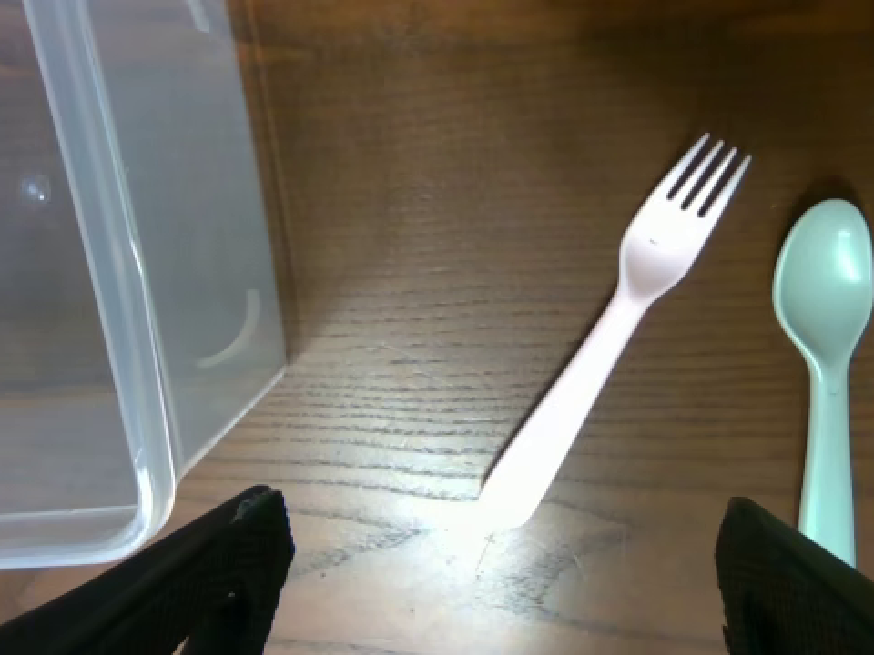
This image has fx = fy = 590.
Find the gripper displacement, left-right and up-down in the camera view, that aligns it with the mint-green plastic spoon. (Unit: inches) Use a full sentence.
In the plane normal to the approach direction, the tool must move to align with the mint-green plastic spoon by 4.3 inches right and 0.0 inches up.

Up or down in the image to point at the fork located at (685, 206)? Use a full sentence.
In the wrist camera frame, the gripper points at the fork by going up.

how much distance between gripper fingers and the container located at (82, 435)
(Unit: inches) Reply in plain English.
Straight-line range from the fingertips to the container located at (82, 435): 8.8 inches.

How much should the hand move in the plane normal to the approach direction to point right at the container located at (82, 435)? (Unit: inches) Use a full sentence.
The sideways and vertical offset from the gripper's axis to the container located at (82, 435) is 6.7 inches left and 2.8 inches down.

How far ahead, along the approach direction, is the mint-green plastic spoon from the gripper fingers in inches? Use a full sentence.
In the pointing direction, the distance still to close between the jaws and the mint-green plastic spoon is 4.5 inches.

